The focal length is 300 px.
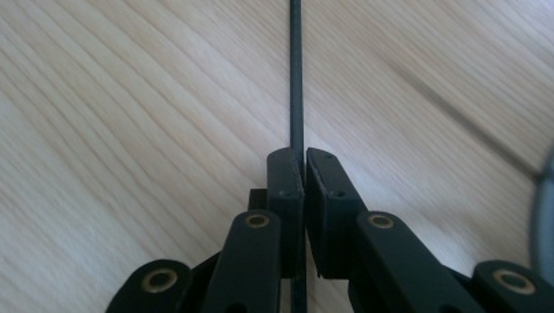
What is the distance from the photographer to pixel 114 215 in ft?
0.363

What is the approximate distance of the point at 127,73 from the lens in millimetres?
125

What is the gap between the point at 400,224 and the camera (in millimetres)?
69

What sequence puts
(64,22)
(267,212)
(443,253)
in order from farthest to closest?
(64,22) > (443,253) > (267,212)

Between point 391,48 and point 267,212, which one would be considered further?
point 391,48

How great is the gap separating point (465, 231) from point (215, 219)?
92mm

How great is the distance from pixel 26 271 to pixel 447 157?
16.3 centimetres

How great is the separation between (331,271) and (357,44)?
9.4cm

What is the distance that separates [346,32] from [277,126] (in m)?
0.052

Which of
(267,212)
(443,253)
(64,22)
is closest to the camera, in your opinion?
(267,212)

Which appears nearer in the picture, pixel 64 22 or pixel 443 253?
pixel 443 253

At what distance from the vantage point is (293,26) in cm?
12.8

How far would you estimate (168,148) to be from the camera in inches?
4.59

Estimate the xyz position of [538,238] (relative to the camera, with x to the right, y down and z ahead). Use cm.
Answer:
(9.1, 2.9, 10.4)

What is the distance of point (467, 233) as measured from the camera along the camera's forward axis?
10.8 cm

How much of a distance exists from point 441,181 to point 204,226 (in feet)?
0.297

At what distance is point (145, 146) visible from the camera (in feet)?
0.383

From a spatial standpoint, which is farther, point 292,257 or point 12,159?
point 12,159

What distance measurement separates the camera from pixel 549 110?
0.390 ft

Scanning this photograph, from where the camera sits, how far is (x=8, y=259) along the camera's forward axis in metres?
0.107

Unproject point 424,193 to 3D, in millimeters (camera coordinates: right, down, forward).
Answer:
(55, 14, 111)

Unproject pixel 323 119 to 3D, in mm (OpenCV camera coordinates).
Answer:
(18, -15, 119)

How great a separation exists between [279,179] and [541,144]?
0.108 meters
